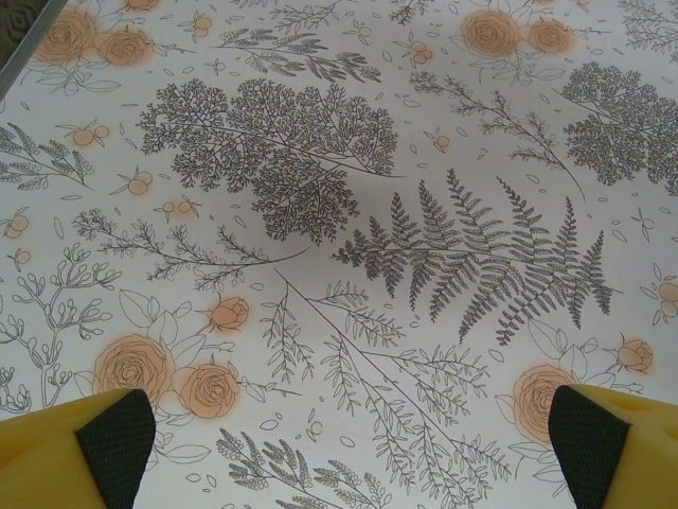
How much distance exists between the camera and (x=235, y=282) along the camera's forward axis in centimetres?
22.5

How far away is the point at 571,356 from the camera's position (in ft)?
0.726

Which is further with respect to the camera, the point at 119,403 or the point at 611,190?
the point at 611,190

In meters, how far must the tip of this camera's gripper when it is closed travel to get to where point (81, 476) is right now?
0.053

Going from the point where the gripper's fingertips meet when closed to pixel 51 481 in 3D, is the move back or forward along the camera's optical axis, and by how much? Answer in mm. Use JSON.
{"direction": "back", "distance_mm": 29}

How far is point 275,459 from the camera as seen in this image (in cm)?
20.1

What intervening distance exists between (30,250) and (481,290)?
250 millimetres

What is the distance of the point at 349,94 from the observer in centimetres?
26.1

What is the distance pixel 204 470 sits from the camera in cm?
19.9

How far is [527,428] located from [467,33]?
25.0 centimetres

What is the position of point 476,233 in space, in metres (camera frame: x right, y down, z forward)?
(0.077, -0.012, 0.239)

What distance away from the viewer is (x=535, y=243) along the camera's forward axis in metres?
0.239

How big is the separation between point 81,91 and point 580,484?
309mm

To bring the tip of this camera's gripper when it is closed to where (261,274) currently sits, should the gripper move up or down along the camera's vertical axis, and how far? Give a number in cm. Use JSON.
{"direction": "up", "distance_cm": 2.4}

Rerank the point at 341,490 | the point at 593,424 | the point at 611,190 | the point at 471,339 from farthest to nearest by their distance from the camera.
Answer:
the point at 611,190
the point at 471,339
the point at 341,490
the point at 593,424

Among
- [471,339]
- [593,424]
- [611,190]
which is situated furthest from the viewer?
[611,190]

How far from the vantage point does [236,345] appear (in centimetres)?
21.6

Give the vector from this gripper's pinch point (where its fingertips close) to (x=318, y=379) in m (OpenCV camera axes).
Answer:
(-0.014, 0.029, 0.119)

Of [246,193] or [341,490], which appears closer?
[341,490]

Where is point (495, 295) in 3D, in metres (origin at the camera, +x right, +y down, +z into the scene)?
(0.085, 0.022, 0.229)

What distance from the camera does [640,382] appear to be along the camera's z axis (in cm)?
21.9

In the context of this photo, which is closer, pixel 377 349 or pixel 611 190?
pixel 377 349

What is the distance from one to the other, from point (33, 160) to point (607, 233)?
34.1cm

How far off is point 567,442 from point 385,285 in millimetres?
145

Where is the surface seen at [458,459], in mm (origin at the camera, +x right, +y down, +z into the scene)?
(58, 102, 205)

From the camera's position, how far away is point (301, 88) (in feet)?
0.857

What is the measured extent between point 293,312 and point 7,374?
5.80 inches
